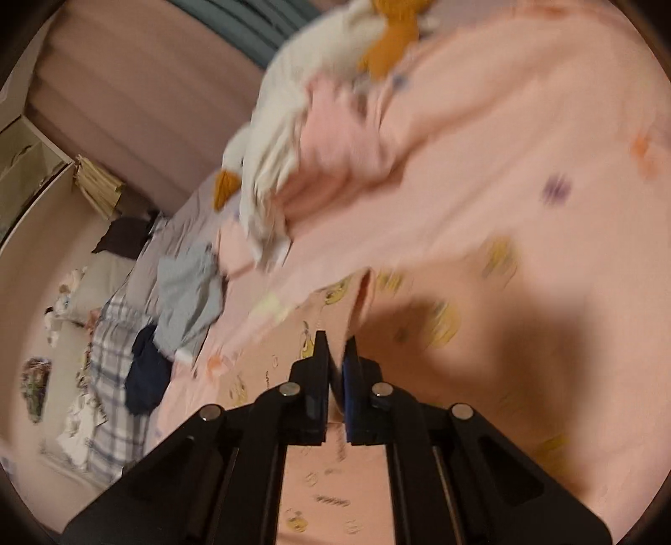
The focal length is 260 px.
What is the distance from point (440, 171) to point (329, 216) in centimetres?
16.1

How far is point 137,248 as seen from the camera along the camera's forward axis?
102.6cm

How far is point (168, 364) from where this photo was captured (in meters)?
0.527

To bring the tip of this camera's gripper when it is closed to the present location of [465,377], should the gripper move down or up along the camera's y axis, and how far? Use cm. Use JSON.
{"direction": "down", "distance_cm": 2.9}

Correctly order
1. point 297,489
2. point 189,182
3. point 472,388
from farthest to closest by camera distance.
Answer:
point 189,182
point 297,489
point 472,388

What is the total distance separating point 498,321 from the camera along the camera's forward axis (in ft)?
0.475

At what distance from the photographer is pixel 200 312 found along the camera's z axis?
0.474 m

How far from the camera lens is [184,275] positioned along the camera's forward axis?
20.21 inches

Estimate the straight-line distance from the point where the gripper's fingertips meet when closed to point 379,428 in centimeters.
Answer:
6.5

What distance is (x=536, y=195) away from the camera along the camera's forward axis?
15.6cm

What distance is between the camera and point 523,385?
0.372ft

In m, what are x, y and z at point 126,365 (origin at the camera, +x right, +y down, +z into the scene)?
(-0.691, 0.296, 0.605)

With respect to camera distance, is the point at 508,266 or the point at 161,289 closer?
the point at 508,266

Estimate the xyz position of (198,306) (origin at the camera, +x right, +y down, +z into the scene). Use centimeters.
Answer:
(-27.7, 6.2, 47.1)

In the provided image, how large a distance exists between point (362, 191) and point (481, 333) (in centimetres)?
23.4

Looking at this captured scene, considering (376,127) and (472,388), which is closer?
(472,388)

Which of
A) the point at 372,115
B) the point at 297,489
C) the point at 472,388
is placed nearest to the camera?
the point at 472,388

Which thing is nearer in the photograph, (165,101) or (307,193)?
(307,193)

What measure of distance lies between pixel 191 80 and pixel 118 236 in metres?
0.883

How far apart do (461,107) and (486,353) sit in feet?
0.891

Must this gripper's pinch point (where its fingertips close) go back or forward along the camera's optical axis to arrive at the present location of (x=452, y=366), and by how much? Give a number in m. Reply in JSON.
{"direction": "forward", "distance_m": 0.024}

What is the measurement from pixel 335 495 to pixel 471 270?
205 millimetres

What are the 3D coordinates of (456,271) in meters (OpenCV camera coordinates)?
(0.092, -0.003, 0.184)

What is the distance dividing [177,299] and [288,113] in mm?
480

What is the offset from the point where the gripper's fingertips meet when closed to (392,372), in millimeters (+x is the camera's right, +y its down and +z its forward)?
(41, 36, 52)

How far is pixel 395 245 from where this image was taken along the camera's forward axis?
0.239 metres

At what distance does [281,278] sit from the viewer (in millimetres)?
358
